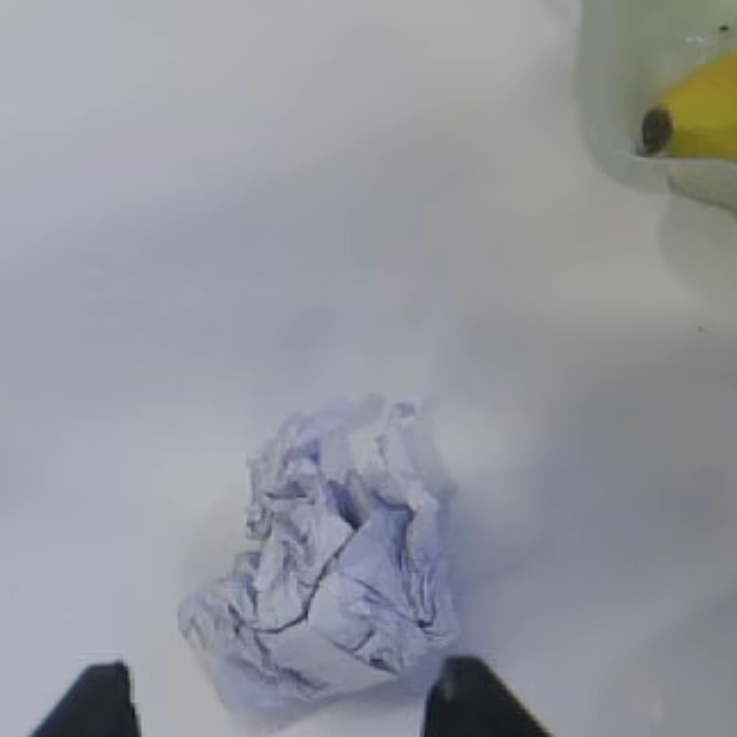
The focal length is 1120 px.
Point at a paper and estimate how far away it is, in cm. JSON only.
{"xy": [336, 605], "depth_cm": 26.5}
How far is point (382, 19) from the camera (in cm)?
39.6
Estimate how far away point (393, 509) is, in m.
0.280
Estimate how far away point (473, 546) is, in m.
0.313
